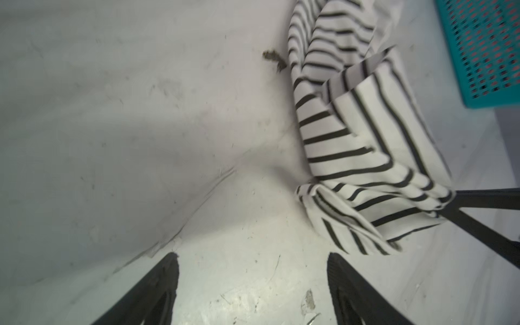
Query: What side-to-side motion aligns the claw with the black-striped cloth at (380, 191)? Report lengths in centimeters.
Result: 11.6cm to the right.
Query: What is the projected distance from the fingertips to the black-striped cloth at (380, 191) along the approach direction? Report lengths in centimeters.
Result: 7.5cm more.
